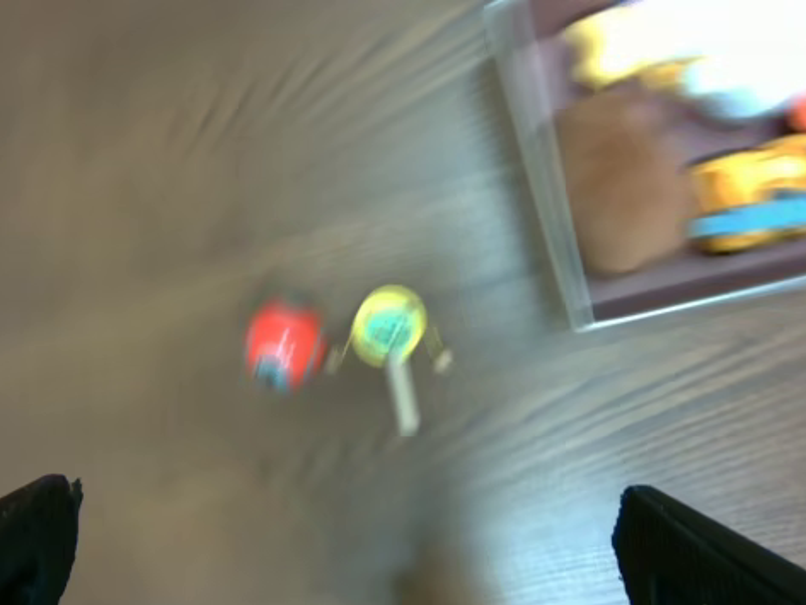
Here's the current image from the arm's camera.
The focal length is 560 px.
end effector to the round red toy seen at <285, 339> axial ... 25.4 cm
side offset the round red toy seen at <285, 339> ... left by 4.4 cm
depth to the brown plush seen at <629, 186> ... 29.9 cm
the brown plush seen at <629, 186> lateral offset ... right by 15.1 cm
